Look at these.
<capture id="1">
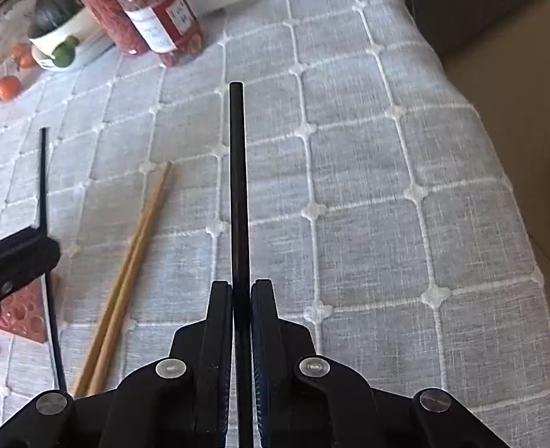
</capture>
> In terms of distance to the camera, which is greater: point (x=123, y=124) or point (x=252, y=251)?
point (x=123, y=124)
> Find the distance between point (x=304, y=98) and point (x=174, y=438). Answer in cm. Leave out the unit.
28.2
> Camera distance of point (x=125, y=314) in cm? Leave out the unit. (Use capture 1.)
27.3
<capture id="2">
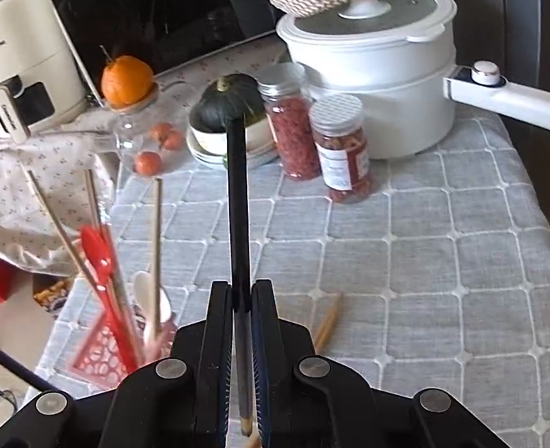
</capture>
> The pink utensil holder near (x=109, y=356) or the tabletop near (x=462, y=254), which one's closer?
pink utensil holder
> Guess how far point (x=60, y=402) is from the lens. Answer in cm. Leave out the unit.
6.5
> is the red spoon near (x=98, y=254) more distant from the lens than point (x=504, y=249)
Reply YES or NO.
NO.
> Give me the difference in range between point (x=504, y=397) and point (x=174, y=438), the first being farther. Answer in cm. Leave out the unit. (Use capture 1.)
10.4
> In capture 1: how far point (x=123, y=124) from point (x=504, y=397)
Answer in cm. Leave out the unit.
39.4
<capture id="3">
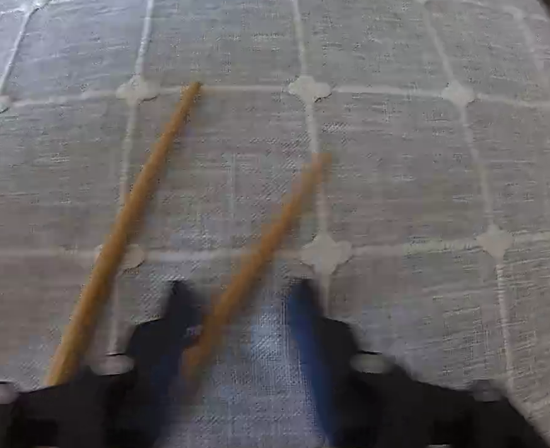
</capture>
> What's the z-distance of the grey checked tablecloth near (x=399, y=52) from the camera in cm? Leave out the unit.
16.4
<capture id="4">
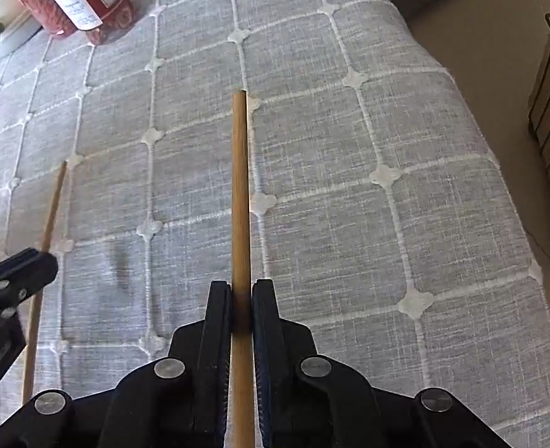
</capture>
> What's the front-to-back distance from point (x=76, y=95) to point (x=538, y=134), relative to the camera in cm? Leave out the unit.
14.6
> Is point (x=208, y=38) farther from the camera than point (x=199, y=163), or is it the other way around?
point (x=208, y=38)
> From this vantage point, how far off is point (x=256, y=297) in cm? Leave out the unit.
11.3
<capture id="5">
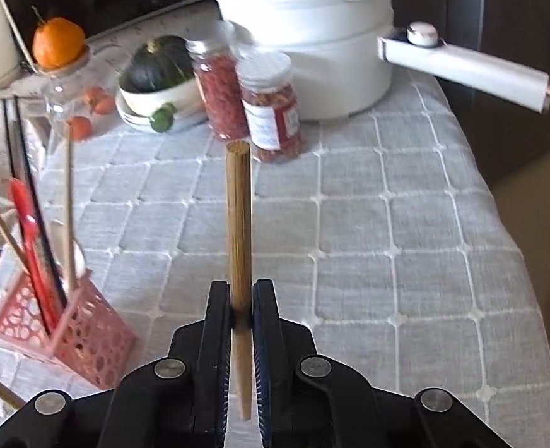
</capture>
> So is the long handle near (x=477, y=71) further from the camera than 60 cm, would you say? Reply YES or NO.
NO.
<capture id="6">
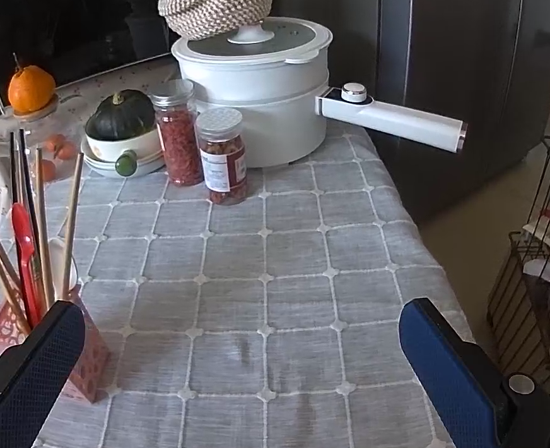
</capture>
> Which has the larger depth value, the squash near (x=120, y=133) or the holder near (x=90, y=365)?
squash
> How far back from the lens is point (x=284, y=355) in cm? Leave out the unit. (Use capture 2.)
8.8
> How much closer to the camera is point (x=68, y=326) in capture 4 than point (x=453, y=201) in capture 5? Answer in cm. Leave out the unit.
15.0
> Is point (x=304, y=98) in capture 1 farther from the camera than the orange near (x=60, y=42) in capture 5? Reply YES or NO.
NO.
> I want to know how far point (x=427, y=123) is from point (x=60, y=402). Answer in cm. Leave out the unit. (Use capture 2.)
47.0
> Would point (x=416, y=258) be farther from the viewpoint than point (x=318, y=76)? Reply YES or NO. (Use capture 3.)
NO.
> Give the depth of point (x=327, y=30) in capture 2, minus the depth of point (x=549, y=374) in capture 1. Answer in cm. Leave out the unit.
24.2
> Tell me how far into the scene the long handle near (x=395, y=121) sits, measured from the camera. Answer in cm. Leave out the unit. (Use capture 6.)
47.6
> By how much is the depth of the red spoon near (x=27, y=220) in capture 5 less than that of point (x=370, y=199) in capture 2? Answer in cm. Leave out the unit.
21.2
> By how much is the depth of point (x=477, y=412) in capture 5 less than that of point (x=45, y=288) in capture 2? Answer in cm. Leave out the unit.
51.8
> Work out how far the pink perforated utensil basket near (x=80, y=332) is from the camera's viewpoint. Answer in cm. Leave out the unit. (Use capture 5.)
25.5
